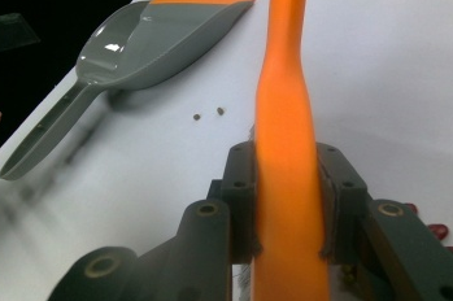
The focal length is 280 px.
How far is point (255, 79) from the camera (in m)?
0.210
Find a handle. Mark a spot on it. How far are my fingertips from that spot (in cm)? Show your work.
Where the fingertips would meet: at (280, 165), depth ≈ 11.2 cm
Handle: at (48, 132), depth ≈ 23.6 cm
Forward = object depth − fingertip depth = 23.6 − 11.2 = 12.4 cm
Right of the fingertips ≈ -18.5 cm
Down from the fingertips ≈ -2.0 cm
Straight-line distance = √(forward² + right² + down²) = √(12.4² + (-18.5)² + (-2.0)²) = 22.4 cm
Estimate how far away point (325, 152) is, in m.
0.094
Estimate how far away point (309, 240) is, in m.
0.077
